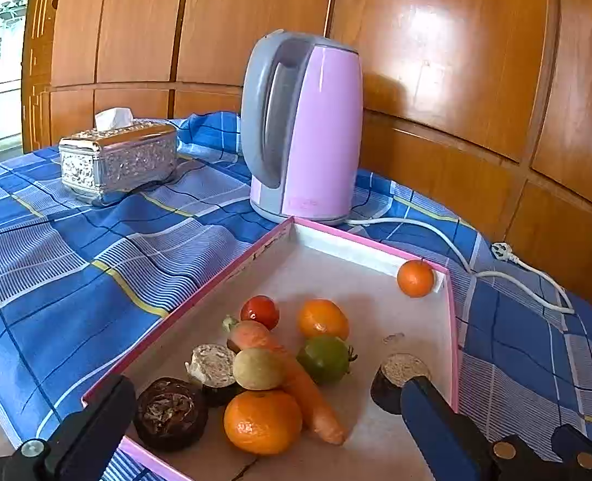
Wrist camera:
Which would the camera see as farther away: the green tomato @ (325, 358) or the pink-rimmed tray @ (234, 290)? The pink-rimmed tray
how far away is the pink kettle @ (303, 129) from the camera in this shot About 14.9 inches
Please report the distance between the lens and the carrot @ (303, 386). About 6.9 inches
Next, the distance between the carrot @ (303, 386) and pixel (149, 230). About 11.2 inches
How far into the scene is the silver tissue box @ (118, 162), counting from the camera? About 16.4 inches
